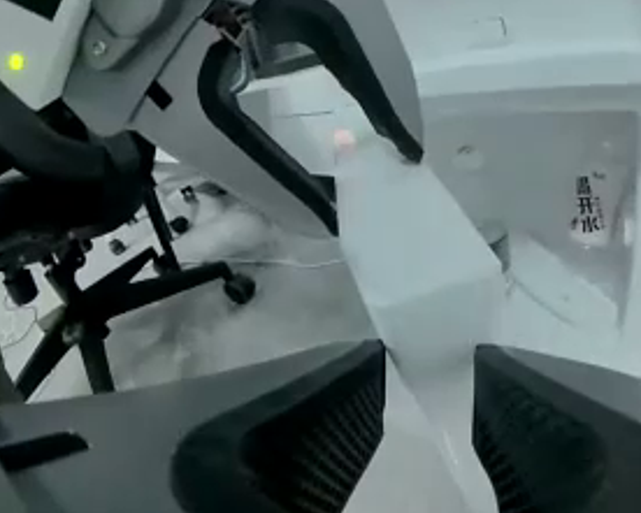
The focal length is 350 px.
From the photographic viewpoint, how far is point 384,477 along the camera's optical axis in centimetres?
41.8

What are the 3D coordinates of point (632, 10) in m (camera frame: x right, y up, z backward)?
(0.177, 0.143, -0.117)

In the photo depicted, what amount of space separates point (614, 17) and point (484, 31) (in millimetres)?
97

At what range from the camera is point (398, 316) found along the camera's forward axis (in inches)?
4.48

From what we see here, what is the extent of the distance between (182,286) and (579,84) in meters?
0.852

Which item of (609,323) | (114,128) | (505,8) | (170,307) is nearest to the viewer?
(114,128)

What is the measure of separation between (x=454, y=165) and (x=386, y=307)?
0.997 ft

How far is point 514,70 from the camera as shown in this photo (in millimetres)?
183

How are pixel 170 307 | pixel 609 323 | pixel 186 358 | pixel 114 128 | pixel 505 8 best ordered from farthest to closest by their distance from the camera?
1. pixel 170 307
2. pixel 186 358
3. pixel 609 323
4. pixel 505 8
5. pixel 114 128

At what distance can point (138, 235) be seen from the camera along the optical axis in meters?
1.437

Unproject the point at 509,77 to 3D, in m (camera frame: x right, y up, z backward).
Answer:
(0.121, 0.118, -0.188)

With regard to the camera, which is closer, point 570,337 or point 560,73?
point 560,73

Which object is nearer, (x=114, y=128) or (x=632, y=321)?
(x=114, y=128)

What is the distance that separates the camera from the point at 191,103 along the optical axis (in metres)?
0.125

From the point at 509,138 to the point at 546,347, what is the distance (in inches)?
10.34

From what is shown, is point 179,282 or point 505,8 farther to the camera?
point 179,282

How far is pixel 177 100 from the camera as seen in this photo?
124mm

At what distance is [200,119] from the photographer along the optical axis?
5.04 inches

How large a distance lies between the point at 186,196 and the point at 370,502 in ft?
5.358

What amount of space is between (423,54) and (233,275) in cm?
70.1

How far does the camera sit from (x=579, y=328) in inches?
14.02

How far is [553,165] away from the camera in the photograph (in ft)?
1.063

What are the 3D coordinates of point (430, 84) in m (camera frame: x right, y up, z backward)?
(0.081, 0.133, -0.241)
